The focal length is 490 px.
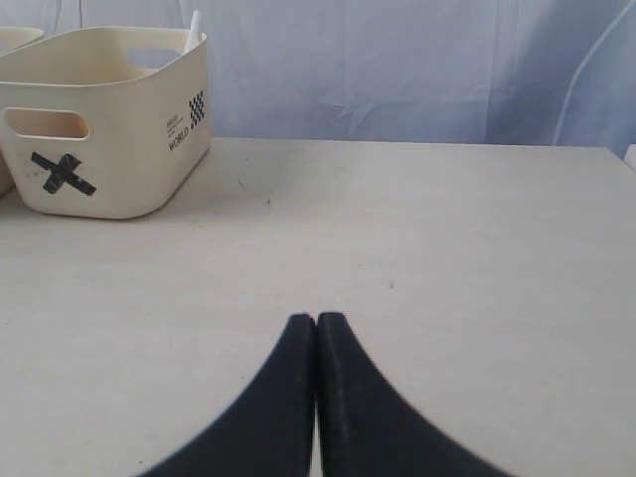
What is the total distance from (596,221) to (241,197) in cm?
36.8

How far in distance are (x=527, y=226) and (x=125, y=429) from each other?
0.396 metres

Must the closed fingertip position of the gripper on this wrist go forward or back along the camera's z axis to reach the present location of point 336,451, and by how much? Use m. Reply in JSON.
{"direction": "back", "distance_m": 0.055}

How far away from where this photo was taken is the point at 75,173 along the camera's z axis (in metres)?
0.462

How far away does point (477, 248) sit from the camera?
458 millimetres

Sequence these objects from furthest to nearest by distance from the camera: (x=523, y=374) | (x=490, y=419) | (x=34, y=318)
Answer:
(x=34, y=318)
(x=523, y=374)
(x=490, y=419)

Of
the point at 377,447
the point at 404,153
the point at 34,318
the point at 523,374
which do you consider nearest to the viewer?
the point at 377,447

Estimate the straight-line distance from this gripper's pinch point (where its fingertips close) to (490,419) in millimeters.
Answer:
233

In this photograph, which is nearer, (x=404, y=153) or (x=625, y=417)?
(x=625, y=417)

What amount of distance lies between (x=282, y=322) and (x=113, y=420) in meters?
0.129

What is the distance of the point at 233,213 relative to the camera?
50.7 centimetres

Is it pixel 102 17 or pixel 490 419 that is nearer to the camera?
pixel 490 419

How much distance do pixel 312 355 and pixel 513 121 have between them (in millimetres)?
743

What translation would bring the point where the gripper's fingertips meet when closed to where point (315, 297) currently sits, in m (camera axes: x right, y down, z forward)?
(0.000, 0.033, 0.277)

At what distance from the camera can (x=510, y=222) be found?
1.627 ft

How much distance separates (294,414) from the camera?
74mm

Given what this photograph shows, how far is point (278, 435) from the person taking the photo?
0.068 m

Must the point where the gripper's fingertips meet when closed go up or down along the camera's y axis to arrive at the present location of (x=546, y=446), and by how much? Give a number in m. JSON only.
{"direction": "down", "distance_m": 0.103}

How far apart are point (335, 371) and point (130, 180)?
42.7 cm

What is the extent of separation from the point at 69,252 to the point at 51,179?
0.078 m

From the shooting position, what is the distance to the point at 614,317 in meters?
0.383

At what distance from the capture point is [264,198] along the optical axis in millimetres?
535

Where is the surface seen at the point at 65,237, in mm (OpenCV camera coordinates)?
(-238, 18, 468)

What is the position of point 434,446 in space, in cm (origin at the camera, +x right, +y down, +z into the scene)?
(1.6, 3.0, 6.5)

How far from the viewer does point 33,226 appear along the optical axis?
483mm

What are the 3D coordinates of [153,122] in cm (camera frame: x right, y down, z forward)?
(-15.3, -8.9, 46.2)

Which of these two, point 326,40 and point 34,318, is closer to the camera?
point 34,318
